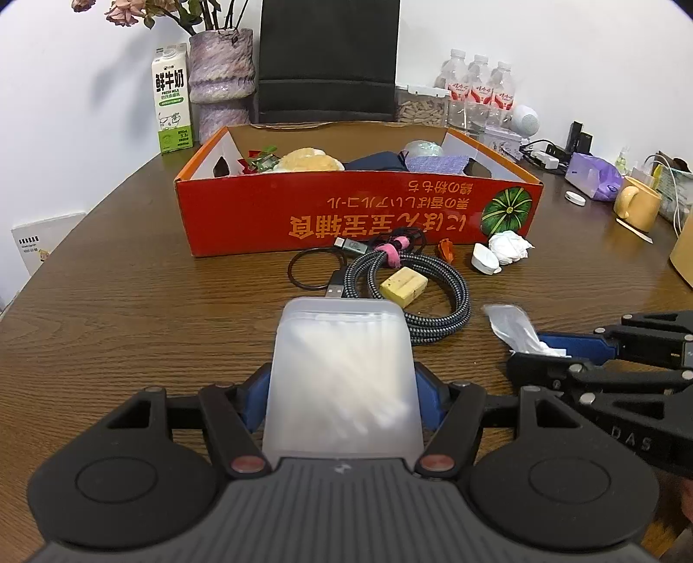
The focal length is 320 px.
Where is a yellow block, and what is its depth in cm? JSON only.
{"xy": [403, 284], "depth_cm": 22.5}
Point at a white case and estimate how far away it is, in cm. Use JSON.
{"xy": [485, 262], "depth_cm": 25.5}
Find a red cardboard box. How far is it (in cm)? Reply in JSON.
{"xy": [303, 217], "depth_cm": 25.1}
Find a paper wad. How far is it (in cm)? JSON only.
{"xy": [509, 247], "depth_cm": 26.8}
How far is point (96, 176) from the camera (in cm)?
65.5
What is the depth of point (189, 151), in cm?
55.6
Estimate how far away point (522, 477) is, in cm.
4.9
